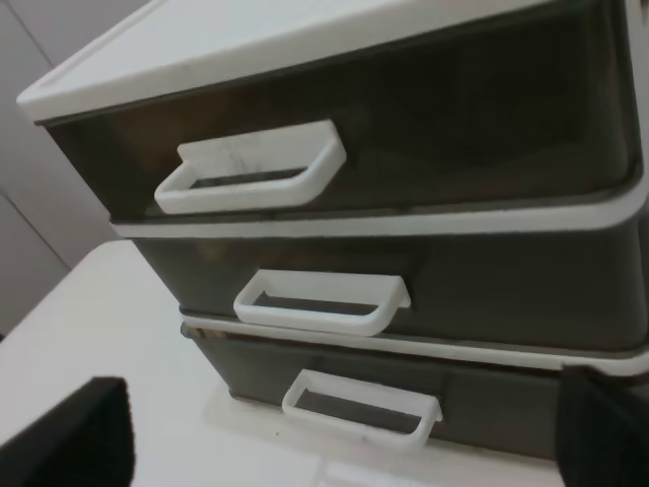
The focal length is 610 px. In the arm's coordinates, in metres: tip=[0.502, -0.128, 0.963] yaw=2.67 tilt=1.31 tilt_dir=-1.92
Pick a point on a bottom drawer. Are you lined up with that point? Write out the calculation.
Bottom drawer: at (507, 401)
Spot straight below the gripper: below the picture
Gap right in the picture ≈ 0.016 m
Gap up in the picture ≈ 0.134 m
Picture right, in the arm's axes = (cos(yaw), sin(yaw)) = (cos(2.67), sin(2.67)) = (-0.891, 0.454)
Picture up, in the arm's axes = (-sin(yaw), cos(yaw)) = (-0.454, -0.891)
Move = gap right × picture right + gap up × picture up = 0.016 × (-0.891, 0.454) + 0.134 × (-0.454, -0.891) = (-0.075, -0.112) m
New position = tip + move = (0.502, -0.128) + (-0.075, -0.112) = (0.427, -0.240) m
Length of the move = √((-0.075)² + (-0.112)²) = 0.135 m
Lined up (within 0.02 m)? 0.135 ≥ 0.02, so no
